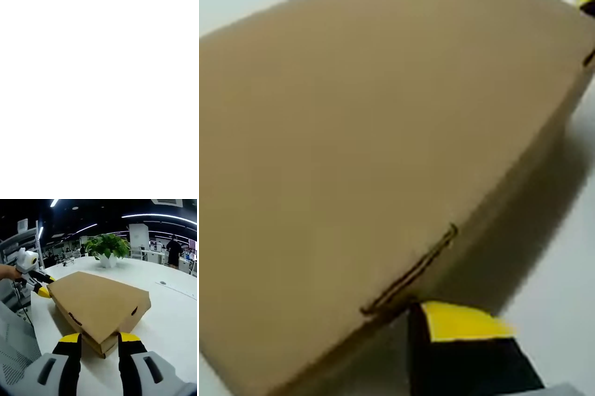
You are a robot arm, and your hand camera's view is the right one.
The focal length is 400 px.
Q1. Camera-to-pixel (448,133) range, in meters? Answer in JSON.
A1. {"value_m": 0.137}

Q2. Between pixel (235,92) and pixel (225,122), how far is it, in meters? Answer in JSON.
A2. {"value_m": 0.017}

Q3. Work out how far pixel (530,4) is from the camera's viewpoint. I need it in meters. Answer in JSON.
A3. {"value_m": 0.227}

